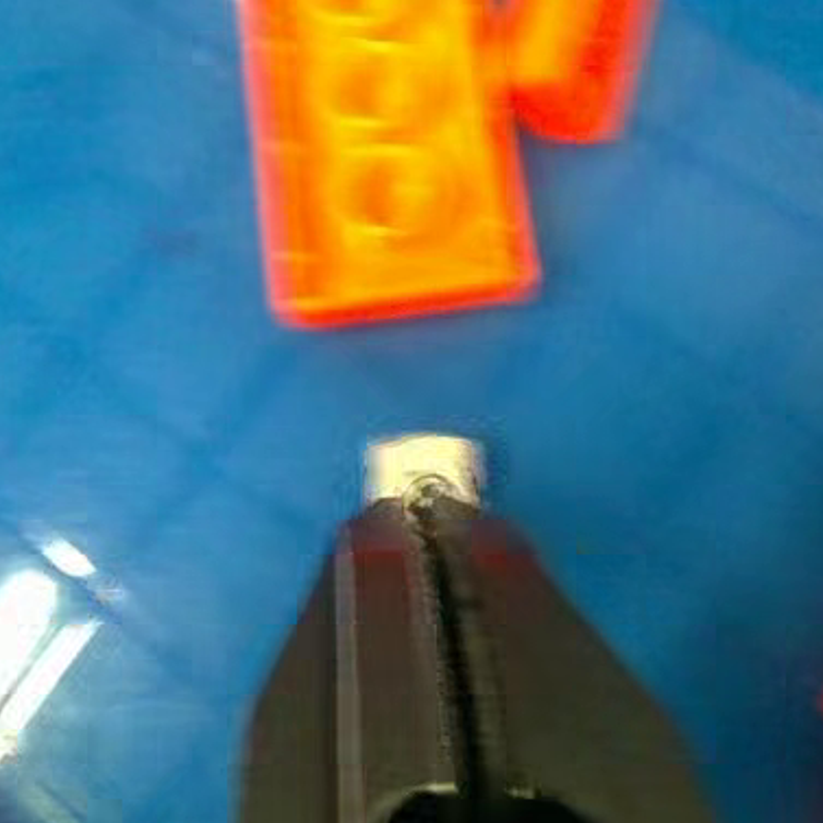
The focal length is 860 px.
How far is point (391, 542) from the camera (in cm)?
8.1
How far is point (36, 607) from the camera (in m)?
0.129
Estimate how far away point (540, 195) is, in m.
0.128
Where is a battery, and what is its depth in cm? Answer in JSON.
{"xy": [422, 463], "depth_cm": 12.1}
